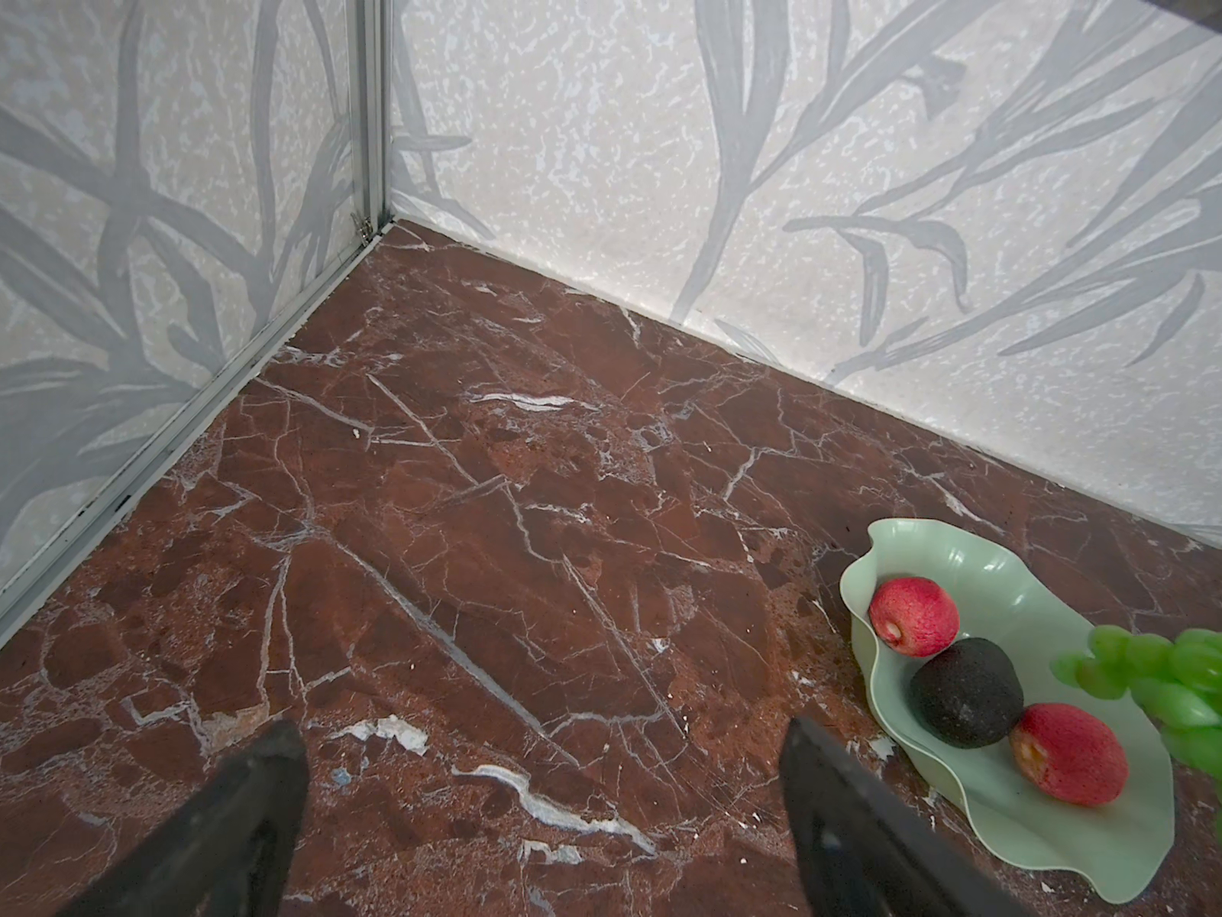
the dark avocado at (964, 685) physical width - 7.6 centimetres
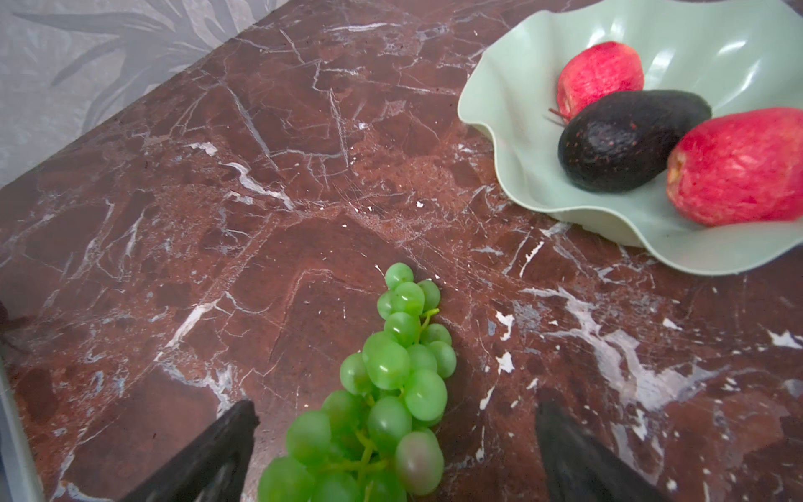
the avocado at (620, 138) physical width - 5.5 centimetres
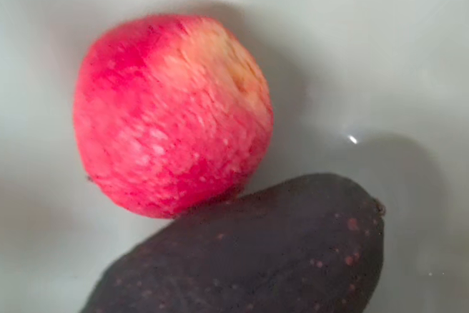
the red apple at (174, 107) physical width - 5.3 centimetres
